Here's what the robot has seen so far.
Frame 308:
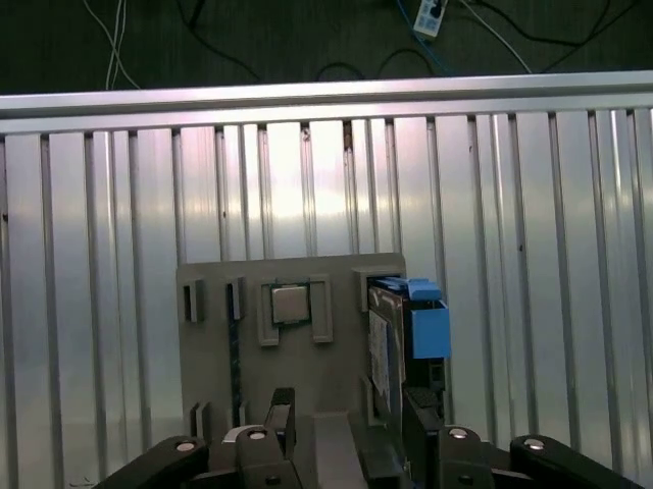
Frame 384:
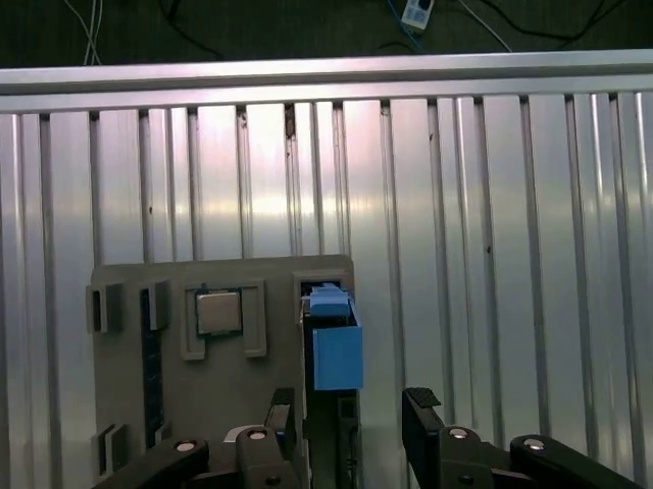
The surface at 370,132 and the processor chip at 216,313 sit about 190 mm from each other.
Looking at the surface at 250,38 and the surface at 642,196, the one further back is the surface at 250,38.
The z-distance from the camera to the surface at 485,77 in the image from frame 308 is 385 mm.
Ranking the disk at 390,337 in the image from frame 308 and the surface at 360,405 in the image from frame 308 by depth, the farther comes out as the surface at 360,405 in the image from frame 308.
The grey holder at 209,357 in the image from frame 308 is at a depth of 360 mm.
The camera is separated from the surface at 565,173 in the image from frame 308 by 387 mm.
